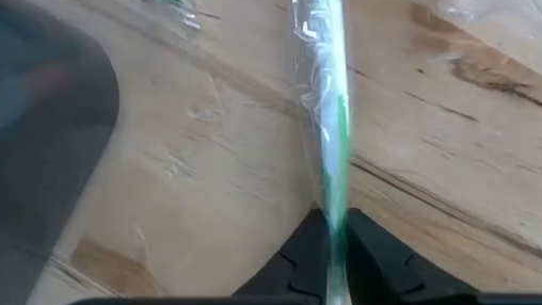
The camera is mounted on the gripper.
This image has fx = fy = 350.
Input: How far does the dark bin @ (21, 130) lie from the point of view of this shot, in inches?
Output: ~4.8 in
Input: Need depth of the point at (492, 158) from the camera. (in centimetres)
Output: ~9.6 cm
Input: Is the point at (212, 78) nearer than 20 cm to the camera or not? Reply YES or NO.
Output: YES
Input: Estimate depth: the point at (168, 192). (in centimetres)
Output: ~11.4 cm
